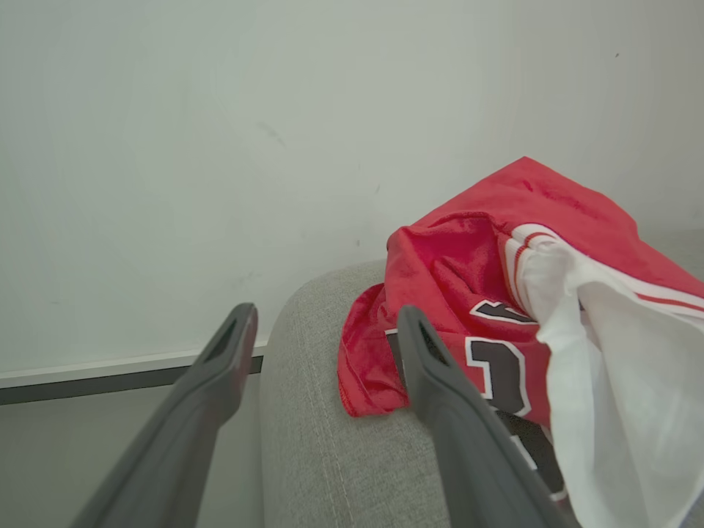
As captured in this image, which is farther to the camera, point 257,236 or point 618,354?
point 257,236

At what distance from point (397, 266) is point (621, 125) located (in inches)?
24.82

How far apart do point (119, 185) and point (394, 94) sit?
390 millimetres

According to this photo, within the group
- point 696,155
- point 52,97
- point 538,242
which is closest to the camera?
point 538,242

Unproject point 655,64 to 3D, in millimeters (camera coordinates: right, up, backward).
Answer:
(473, 310, -585)

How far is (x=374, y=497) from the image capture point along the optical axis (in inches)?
6.29

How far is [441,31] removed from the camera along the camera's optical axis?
49.0 cm

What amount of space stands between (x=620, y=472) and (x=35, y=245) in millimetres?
647

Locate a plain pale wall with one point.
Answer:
[156,147]

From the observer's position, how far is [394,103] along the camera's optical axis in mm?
516

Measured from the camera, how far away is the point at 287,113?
0.486 m

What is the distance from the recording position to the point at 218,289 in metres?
0.571

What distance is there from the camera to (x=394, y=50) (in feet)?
1.595

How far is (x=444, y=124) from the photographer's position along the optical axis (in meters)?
0.546

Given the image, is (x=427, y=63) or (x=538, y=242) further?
(x=427, y=63)

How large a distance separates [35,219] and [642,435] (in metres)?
0.638

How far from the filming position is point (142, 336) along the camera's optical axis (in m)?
0.572

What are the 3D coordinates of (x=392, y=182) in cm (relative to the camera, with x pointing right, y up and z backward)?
(6.1, 12.4, -56.7)
